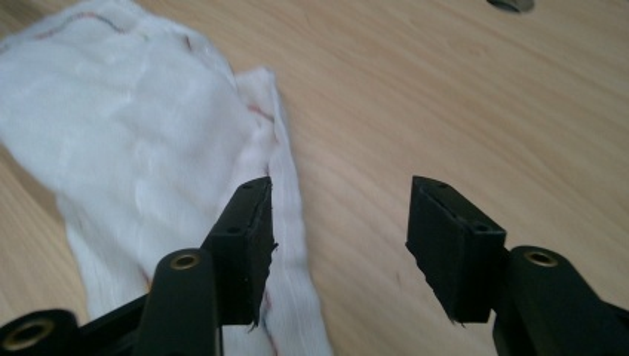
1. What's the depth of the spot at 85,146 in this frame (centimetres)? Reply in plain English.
The depth of the spot at 85,146 is 18.8 cm.
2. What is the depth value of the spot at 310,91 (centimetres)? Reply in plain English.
The spot at 310,91 appears at a camera distance of 23.5 cm.
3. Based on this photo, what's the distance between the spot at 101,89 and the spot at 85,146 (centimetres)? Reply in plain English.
The spot at 85,146 lies at a distance from the spot at 101,89 of about 4.5 cm.
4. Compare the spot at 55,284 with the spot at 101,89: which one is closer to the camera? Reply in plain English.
Between the spot at 55,284 and the spot at 101,89, the lens is nearest to the spot at 55,284.
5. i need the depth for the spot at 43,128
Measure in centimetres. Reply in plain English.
Looking through the camera, the spot at 43,128 is about 19.4 cm away.
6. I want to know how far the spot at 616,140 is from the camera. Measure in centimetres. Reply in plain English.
The spot at 616,140 sits 22.7 cm from the camera.
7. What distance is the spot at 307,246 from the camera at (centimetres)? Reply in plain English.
The spot at 307,246 appears at a camera distance of 17.8 cm.
